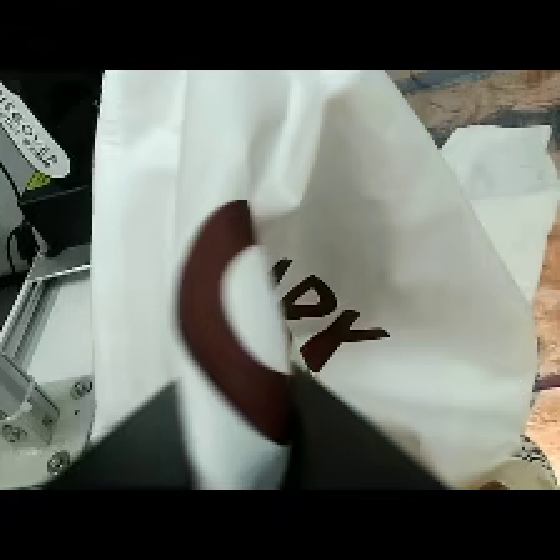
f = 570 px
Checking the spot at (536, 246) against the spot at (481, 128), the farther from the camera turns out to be the spot at (481, 128).
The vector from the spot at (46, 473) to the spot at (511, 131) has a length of 0.541 m.
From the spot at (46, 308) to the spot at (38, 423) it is 0.187 m.
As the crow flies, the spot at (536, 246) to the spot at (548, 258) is 0.017 m.
